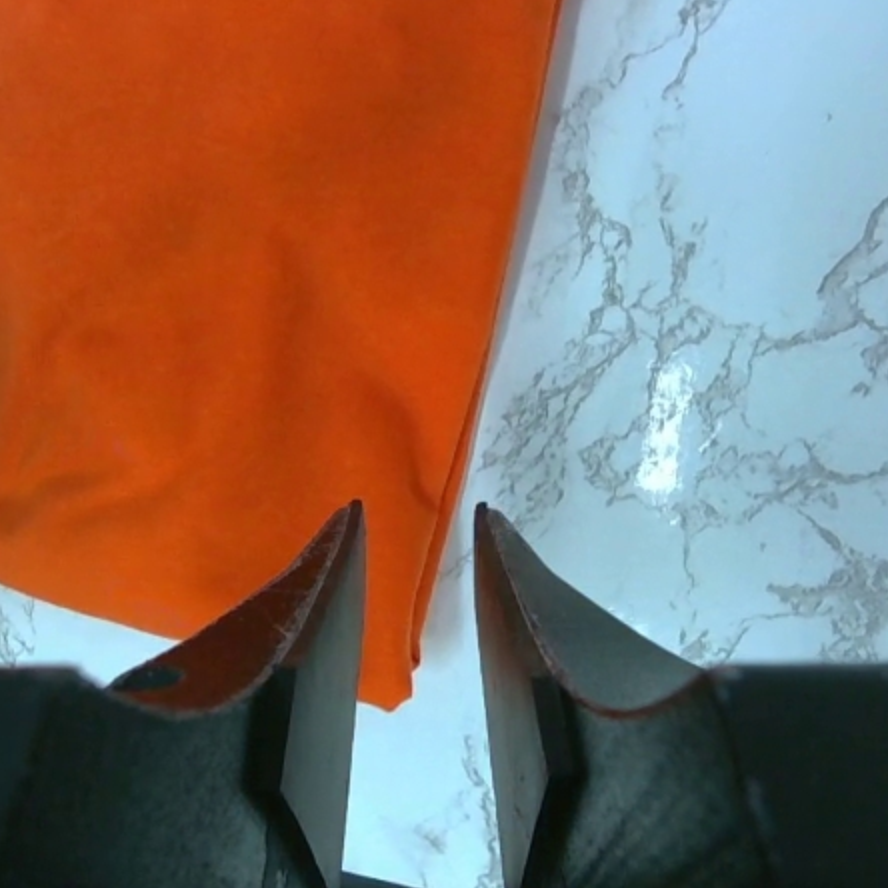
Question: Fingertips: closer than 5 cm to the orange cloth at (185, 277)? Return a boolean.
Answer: False

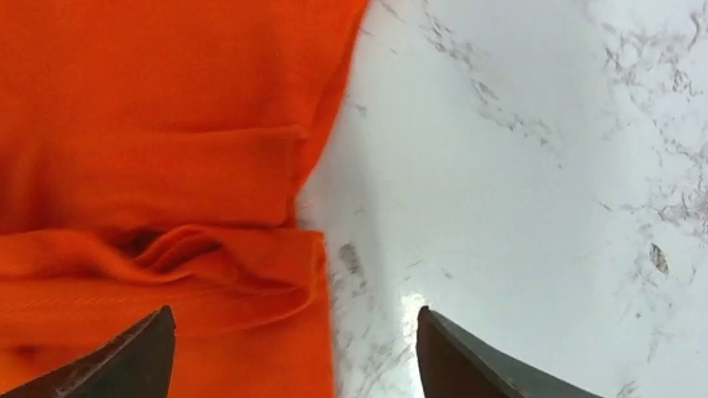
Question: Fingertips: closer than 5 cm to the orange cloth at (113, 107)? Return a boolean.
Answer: False

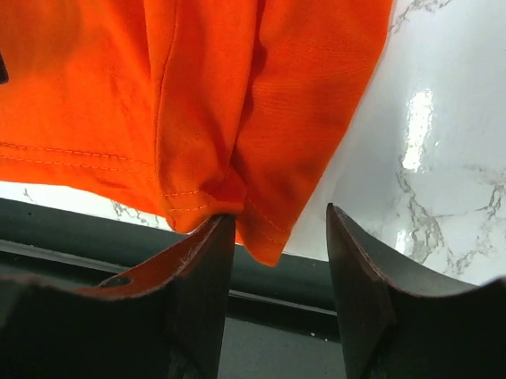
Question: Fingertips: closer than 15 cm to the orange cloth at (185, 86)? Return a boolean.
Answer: True

